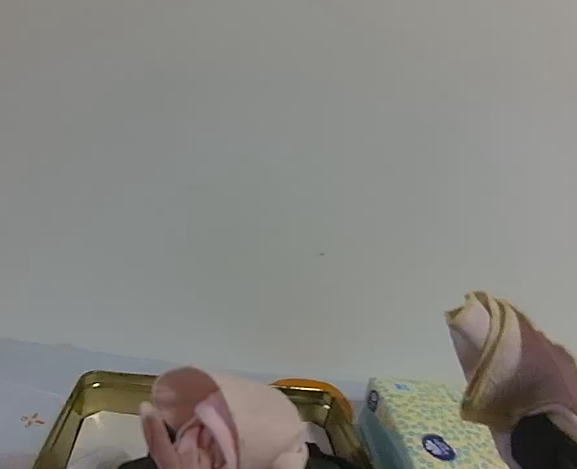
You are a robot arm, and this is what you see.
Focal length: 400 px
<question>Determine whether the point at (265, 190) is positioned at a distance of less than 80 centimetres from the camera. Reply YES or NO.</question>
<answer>YES.</answer>
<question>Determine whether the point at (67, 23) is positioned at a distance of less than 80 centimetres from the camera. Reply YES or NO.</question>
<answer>YES.</answer>
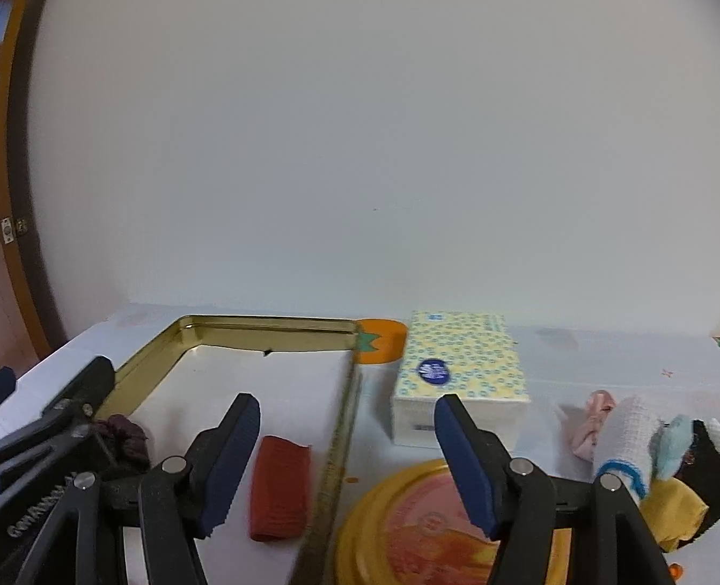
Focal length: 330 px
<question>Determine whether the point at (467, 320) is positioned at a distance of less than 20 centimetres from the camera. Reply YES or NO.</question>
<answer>NO.</answer>
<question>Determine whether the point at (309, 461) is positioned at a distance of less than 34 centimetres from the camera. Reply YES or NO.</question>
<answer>YES.</answer>
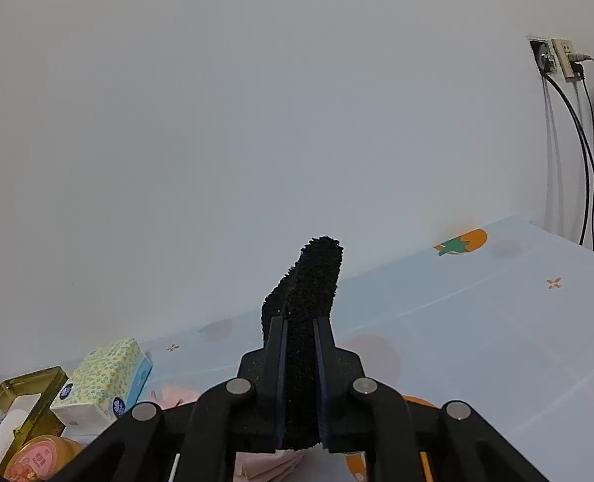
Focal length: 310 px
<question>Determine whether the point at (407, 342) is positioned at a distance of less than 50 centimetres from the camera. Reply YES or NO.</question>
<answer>YES.</answer>
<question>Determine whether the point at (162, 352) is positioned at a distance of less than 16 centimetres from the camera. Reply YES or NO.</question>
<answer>NO.</answer>
